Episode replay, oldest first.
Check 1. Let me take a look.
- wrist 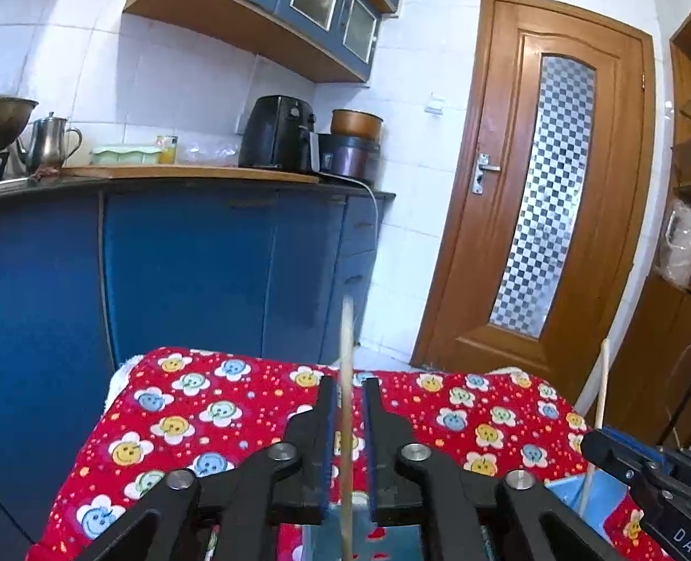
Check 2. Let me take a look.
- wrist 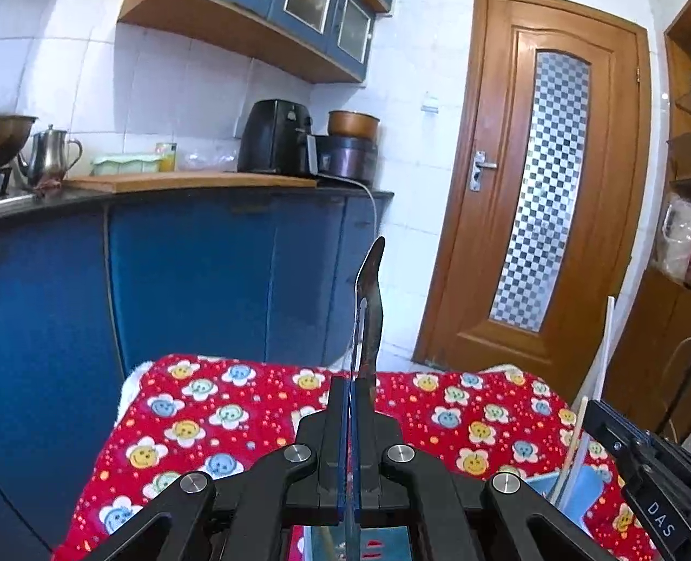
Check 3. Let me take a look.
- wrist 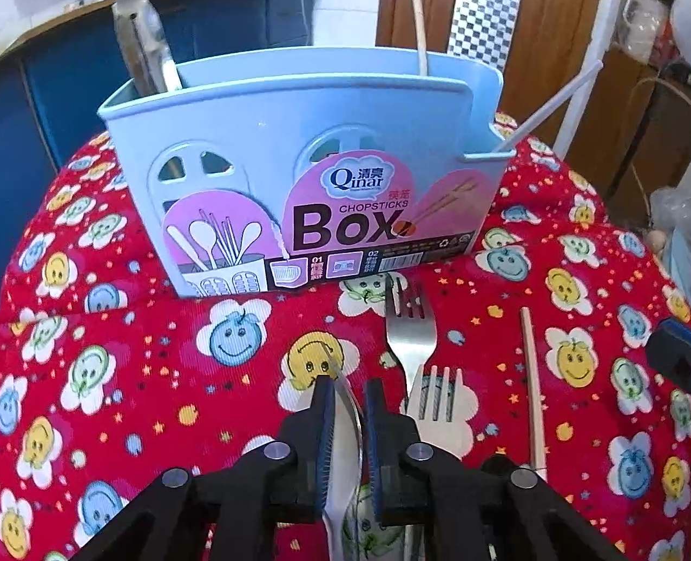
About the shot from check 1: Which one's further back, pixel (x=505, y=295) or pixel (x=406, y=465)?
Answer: pixel (x=505, y=295)
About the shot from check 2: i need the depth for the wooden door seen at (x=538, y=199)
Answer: 121.7 cm
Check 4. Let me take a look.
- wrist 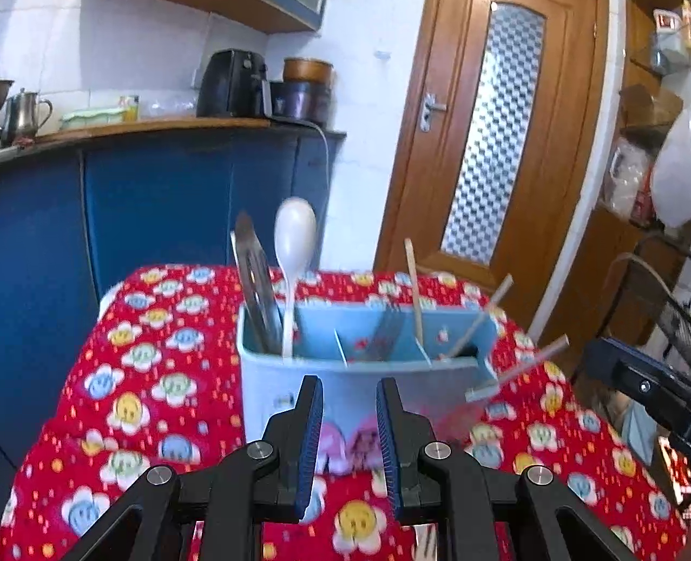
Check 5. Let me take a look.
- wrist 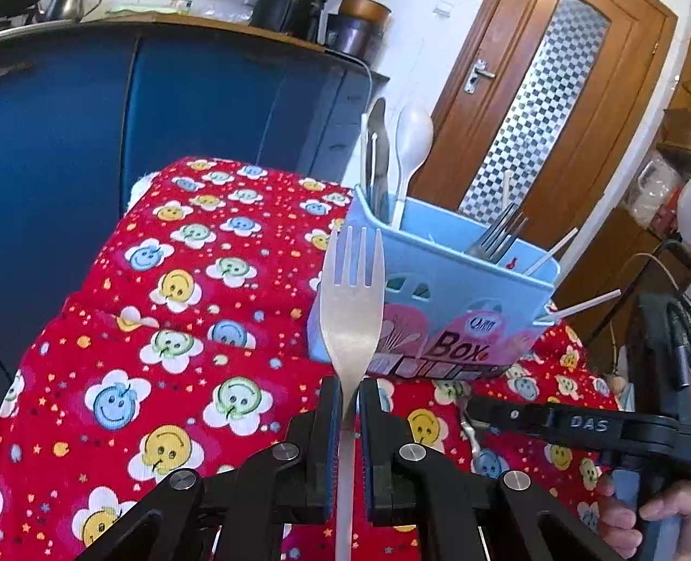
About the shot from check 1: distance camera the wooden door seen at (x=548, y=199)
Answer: 118.7 cm
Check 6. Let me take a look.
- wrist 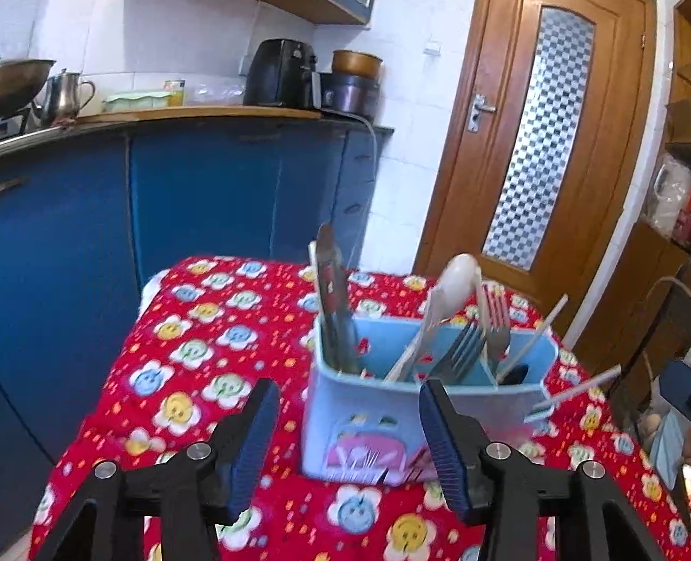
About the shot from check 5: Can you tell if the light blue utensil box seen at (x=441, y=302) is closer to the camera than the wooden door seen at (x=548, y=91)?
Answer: yes
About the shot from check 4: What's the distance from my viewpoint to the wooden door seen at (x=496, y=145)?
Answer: 129.3 cm
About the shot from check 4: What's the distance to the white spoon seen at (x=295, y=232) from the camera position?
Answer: 21.7 cm
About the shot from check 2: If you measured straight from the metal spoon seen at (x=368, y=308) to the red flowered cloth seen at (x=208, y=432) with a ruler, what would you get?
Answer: 25.7 cm
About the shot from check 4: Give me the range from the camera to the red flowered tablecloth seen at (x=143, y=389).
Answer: 24.7 cm
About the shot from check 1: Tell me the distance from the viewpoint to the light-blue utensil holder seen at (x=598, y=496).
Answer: 13.2 cm
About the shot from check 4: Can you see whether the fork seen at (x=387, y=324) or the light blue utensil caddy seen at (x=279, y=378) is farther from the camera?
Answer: the fork
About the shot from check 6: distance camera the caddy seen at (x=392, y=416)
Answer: 17.9 cm
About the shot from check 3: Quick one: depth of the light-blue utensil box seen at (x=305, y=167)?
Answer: 12.4 cm
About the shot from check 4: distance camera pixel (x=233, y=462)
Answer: 6.9 cm
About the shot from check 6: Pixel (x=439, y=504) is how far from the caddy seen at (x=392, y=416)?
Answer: 10.2 cm
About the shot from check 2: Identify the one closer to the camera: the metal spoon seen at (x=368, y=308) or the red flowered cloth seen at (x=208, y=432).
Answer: the metal spoon
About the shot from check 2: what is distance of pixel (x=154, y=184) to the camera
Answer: 48.8 cm
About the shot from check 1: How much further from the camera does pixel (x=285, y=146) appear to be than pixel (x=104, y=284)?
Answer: 58.4 cm
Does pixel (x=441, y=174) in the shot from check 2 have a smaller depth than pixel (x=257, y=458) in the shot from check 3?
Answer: no
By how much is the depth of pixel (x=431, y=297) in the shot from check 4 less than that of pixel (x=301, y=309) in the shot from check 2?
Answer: 61.3 cm
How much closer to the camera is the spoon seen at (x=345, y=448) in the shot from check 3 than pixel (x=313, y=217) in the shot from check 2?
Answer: 90.6 cm
